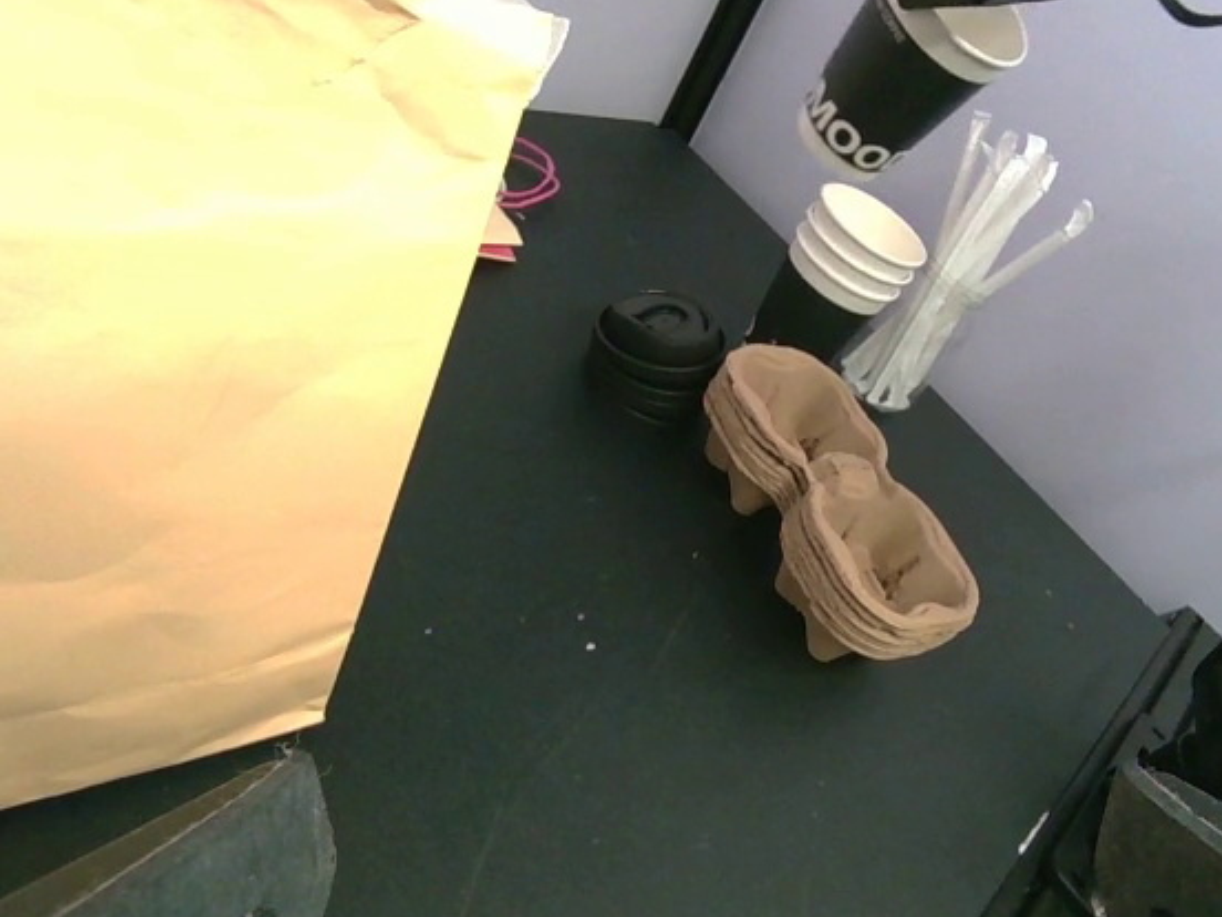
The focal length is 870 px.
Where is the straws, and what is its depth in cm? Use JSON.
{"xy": [964, 244], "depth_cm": 65.2}
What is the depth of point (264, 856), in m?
0.08
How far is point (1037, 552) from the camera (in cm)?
71.7
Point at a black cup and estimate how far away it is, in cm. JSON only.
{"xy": [908, 78], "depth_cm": 45.0}
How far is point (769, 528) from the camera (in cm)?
56.3
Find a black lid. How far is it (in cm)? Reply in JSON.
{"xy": [656, 342], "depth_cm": 53.5}
